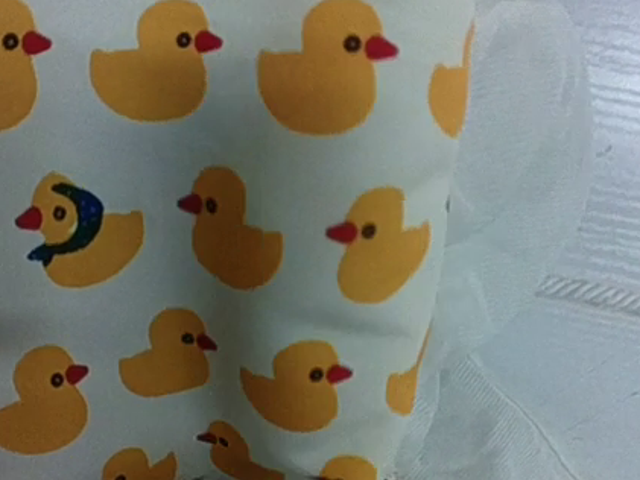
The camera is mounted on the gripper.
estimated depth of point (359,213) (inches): 2.7
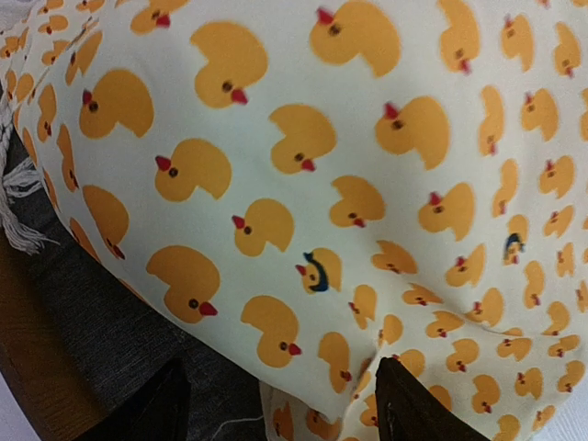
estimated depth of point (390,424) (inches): 2.9
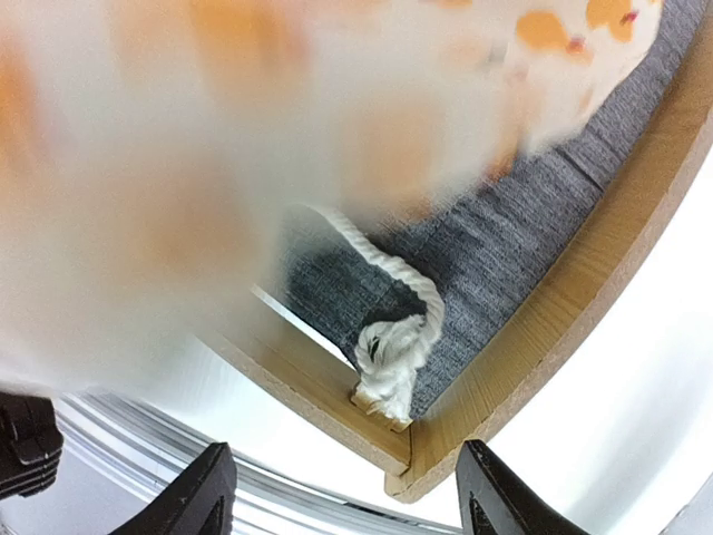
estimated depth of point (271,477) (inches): 11.2
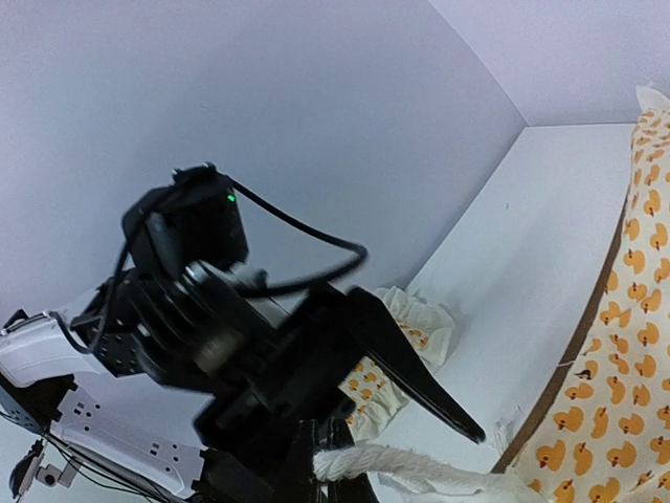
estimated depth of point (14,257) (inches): 17.4
